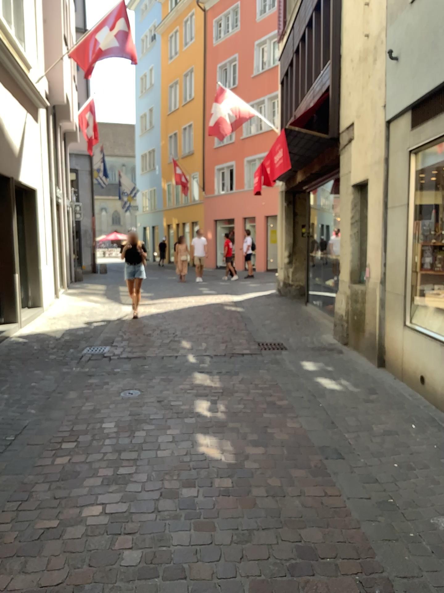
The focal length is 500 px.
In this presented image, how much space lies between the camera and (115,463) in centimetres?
312

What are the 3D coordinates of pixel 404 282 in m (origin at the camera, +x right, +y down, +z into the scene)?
(1.73, -0.12, 4.76)

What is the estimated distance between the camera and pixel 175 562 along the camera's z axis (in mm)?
2146

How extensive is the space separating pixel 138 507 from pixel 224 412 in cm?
154

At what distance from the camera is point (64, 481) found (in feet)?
9.53

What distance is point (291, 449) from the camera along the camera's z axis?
11.0ft

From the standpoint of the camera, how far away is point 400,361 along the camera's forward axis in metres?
4.84

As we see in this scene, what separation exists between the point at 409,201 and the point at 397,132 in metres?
0.71

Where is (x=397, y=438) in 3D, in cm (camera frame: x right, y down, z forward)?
(123, 101, 352)

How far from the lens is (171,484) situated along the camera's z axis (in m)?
2.84

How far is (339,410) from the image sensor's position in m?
4.14

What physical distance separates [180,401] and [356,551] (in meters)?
2.32

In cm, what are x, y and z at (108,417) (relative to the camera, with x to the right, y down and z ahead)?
(-91, 97, 396)

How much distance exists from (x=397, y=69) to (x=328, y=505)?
12.8 ft

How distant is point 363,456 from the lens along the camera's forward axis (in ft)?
10.7

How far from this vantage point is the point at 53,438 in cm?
358

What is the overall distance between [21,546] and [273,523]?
119 cm
